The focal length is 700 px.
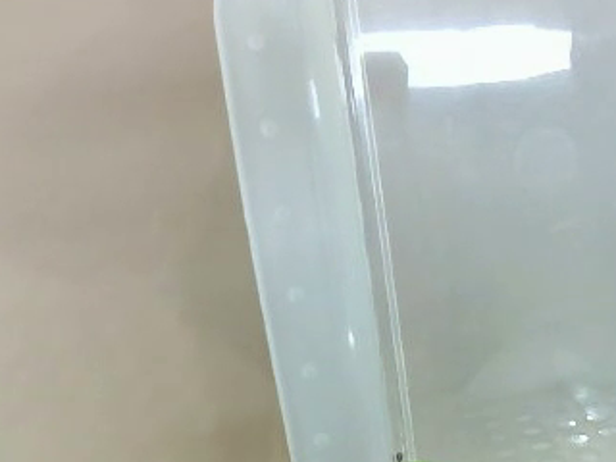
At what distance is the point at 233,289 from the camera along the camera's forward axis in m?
0.187

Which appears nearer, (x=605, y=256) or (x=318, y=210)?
(x=318, y=210)

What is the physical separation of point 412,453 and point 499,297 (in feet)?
0.171

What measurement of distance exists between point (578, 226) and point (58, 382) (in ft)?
0.514

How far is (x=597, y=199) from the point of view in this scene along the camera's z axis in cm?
17.8

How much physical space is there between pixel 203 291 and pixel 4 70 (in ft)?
0.278

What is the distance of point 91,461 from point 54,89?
0.365ft

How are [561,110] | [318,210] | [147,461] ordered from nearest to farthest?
[318,210], [561,110], [147,461]

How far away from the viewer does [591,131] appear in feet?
0.571

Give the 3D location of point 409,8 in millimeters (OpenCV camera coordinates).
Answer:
(25, -57, 170)

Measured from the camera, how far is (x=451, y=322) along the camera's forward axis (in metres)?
0.186

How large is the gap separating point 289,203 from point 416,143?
3.83 inches

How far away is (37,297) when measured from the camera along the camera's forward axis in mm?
193

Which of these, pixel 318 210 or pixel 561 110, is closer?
pixel 318 210

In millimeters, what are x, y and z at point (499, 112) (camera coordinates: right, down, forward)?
(49, -31, 174)

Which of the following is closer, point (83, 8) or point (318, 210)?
point (318, 210)

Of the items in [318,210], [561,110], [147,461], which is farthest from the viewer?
[147,461]

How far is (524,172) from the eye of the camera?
177 mm

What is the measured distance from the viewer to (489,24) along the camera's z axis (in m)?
0.170

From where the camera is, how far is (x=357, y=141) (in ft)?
0.580

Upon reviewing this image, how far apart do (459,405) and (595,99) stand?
94 millimetres

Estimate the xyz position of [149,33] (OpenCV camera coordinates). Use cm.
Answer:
(-4.2, -5.2, 17.6)

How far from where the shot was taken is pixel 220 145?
0.180 meters
